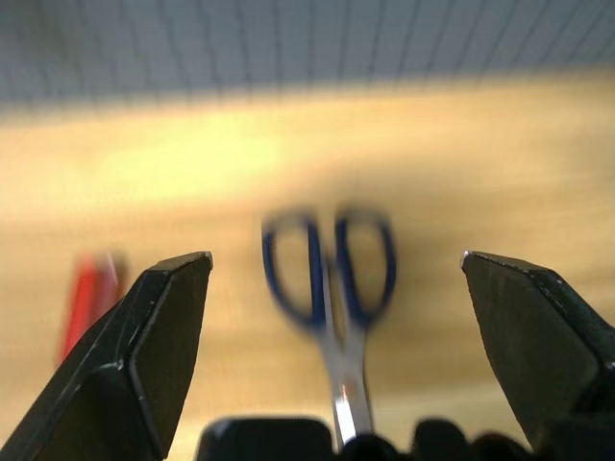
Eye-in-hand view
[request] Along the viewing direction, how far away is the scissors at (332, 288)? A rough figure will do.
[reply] 22 centimetres
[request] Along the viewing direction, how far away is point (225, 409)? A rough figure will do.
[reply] 20 centimetres
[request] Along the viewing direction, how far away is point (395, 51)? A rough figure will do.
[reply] 28 centimetres
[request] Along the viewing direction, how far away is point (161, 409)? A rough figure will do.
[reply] 7 centimetres
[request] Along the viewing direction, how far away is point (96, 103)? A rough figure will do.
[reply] 30 centimetres
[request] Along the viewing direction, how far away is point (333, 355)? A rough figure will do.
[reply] 21 centimetres
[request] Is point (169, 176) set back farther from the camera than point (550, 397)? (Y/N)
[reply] Y
